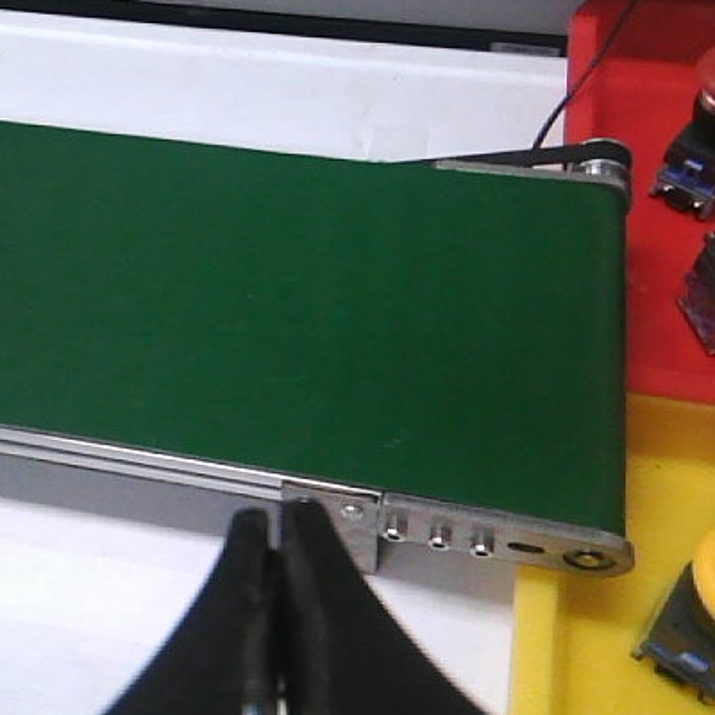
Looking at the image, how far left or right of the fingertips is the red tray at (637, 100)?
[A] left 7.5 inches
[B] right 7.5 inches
B
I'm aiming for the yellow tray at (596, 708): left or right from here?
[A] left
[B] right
B
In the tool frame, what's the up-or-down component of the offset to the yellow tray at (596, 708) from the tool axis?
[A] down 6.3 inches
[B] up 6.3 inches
A
